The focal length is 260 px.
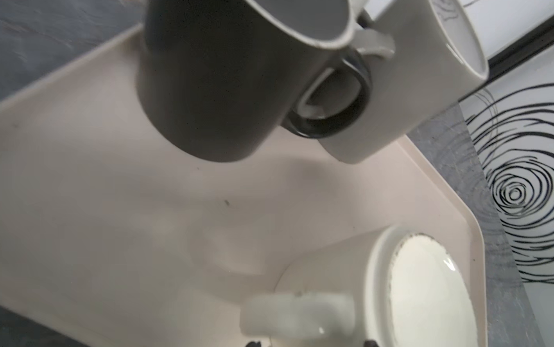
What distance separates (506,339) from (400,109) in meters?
0.320

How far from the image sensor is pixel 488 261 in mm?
315

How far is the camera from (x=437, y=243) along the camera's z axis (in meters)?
0.125

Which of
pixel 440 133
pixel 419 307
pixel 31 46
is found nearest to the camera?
pixel 419 307

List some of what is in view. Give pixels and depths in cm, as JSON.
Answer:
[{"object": "tray", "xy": [81, 206], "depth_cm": 13.1}, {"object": "upside-down mug", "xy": [419, 320], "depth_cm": 9.9}]

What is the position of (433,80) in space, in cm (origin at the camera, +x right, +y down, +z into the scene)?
(9.6, -5.3, 15.5)

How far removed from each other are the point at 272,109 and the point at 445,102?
4.70 inches

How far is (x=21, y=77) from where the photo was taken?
0.145 m

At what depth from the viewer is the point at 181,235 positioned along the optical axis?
0.146 metres

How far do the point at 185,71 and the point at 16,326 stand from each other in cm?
11.3

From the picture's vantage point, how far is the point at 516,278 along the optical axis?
343 mm

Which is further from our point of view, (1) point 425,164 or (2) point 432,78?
(1) point 425,164

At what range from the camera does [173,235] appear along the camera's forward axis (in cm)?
14.4

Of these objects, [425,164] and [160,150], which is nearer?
[160,150]

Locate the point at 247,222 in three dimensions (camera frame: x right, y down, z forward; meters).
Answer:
(-0.017, 0.030, 0.167)

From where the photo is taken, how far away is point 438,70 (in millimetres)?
150

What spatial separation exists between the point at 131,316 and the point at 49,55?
127 mm

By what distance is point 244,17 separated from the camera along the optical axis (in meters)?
0.094
